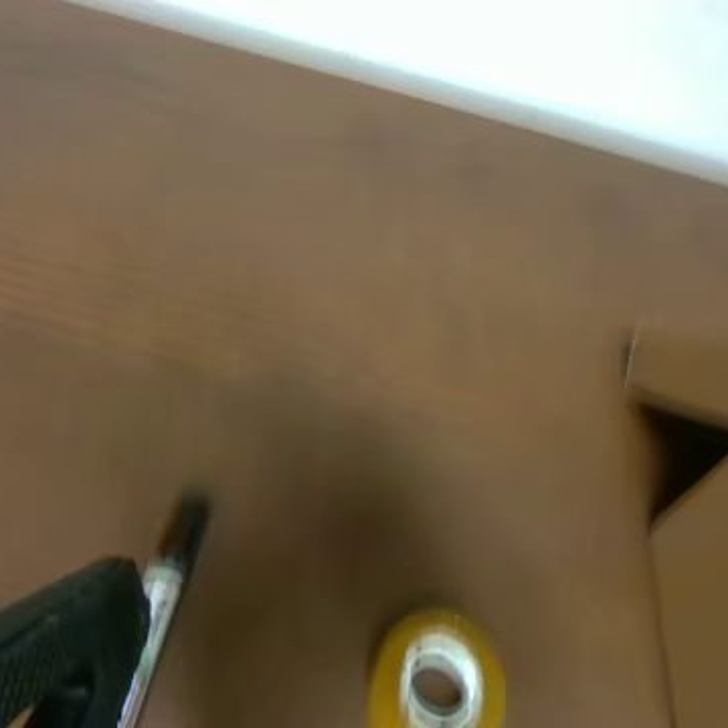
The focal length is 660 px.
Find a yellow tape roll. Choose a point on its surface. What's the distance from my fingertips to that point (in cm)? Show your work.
Where the fingertips would meet: pixel (439, 598), depth ~ 9.5 cm
Yellow tape roll: pixel (437, 670), depth ~ 27.9 cm
Ahead = object depth - fingertip depth = 27.9 - 9.5 = 18.4 cm
Right of the fingertips ~ -0.3 cm
Down from the fingertips ~ 9.6 cm
Distance = sqrt(ahead**2 + right**2 + down**2) = sqrt(18.4**2 + (-0.3)**2 + 9.6**2) = 20.8 cm
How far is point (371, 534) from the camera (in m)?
0.312
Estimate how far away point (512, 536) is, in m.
0.330
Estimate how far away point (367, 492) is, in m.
0.325
